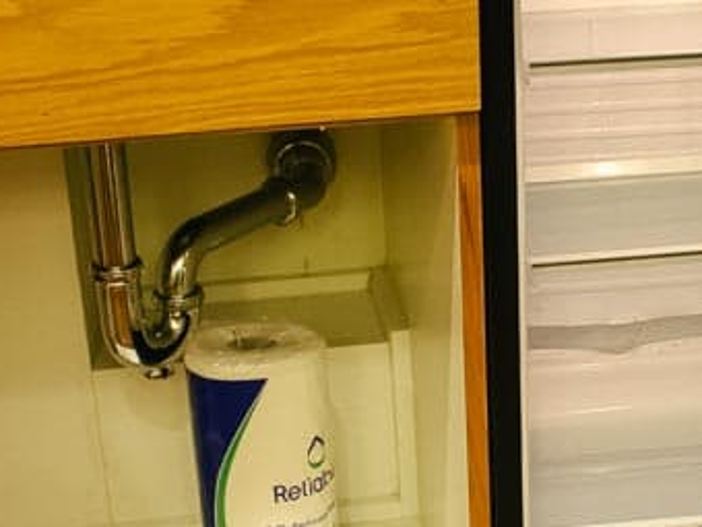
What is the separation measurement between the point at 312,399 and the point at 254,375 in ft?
0.21

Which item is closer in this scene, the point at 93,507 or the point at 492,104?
the point at 492,104

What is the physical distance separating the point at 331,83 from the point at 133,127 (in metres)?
0.15

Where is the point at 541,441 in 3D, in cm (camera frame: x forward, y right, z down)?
(172, 21, 20)

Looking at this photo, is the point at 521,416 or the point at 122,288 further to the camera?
the point at 122,288

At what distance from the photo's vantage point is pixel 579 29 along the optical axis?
1.66 metres

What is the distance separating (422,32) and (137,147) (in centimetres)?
56

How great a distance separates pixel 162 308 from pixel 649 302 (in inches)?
22.5

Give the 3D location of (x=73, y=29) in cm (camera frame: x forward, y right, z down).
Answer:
(116, -19, -16)

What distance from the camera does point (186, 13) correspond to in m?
1.16

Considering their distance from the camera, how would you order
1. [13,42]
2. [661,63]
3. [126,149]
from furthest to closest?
[126,149], [661,63], [13,42]

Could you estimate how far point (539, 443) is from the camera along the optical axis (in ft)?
5.63

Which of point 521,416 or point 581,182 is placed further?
point 581,182

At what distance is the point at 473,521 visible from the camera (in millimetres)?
1350

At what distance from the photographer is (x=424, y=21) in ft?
3.87

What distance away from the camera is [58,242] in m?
1.65

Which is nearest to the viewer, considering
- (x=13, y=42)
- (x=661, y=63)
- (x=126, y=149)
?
(x=13, y=42)

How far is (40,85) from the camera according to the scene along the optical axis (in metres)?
1.17

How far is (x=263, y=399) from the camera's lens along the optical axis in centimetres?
150

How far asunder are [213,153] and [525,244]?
1.62 ft

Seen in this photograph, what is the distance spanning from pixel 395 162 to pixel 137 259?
273 millimetres

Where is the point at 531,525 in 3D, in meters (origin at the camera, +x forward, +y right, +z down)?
(1.52, 0.18, 0.26)

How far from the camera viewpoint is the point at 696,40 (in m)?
1.65
